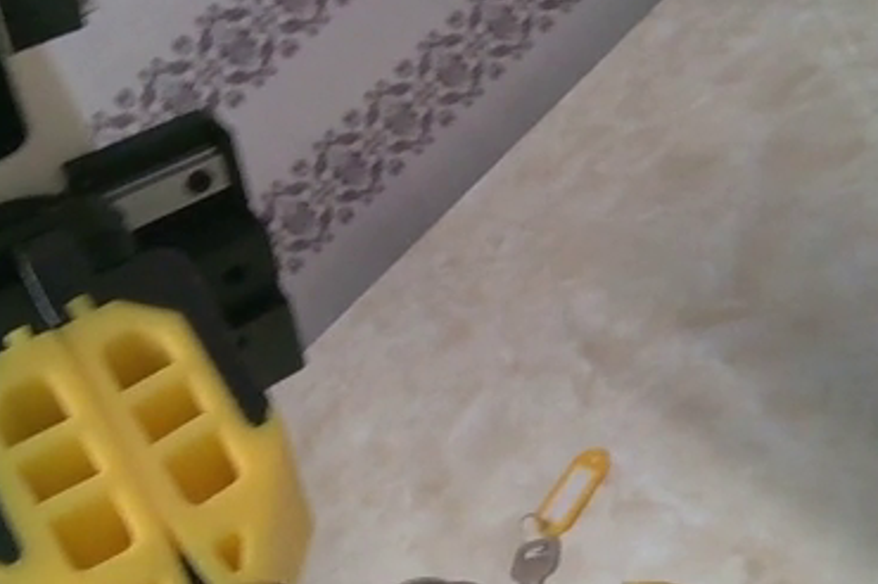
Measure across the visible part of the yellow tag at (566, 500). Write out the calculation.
True size ≈ 4.9 cm
Edge pixels: (543, 536), (601, 449)
Apparent size = √((601 − 543)² + (536 − 449)²) = 105 px
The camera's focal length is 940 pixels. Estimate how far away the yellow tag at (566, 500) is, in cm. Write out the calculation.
Distance = focal length × true size ÷ apparent size = 940 × 4.9 ÷ 105 = 43.9 cm
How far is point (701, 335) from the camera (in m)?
0.456
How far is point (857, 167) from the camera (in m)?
0.466
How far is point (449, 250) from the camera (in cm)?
70.9
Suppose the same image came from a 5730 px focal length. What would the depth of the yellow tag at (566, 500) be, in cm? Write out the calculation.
Distance = focal length × true size ÷ apparent size = 5730 × 4.9 ÷ 105 = 267.4 cm
